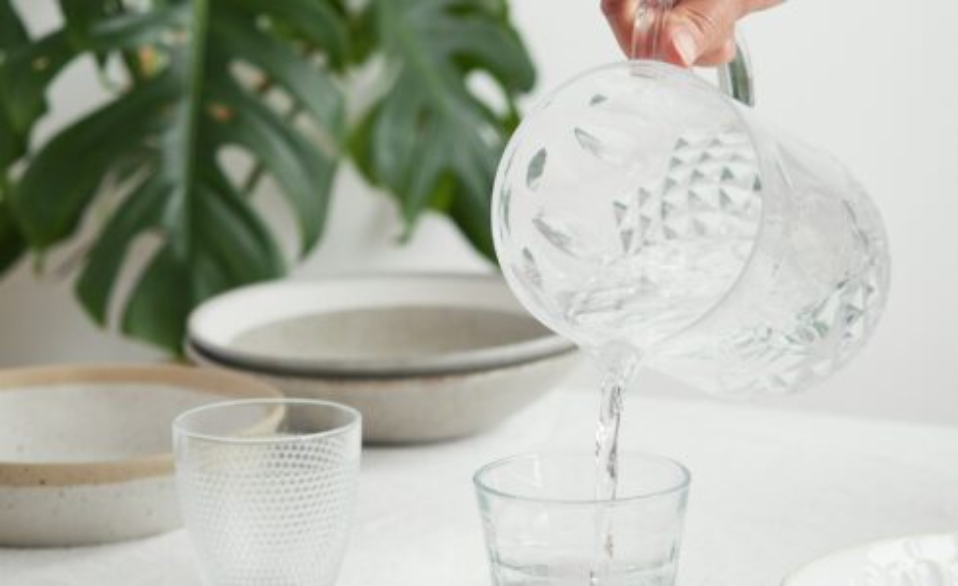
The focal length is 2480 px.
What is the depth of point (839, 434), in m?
1.353
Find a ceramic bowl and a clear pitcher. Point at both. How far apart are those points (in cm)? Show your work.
Ceramic bowl: pixel (390, 350), depth ≈ 145.6 cm
Clear pitcher: pixel (689, 231), depth ≈ 108.1 cm
Gap in the image plane ≈ 15.6 cm
Depth gap = 145.6 - 108.1 = 37.5 cm
Straight-line distance = √(gap in the image plane² + depth gap²) = √(15.6² + 37.5²) = 40.6 cm
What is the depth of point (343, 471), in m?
1.096
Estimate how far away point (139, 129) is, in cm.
158.0
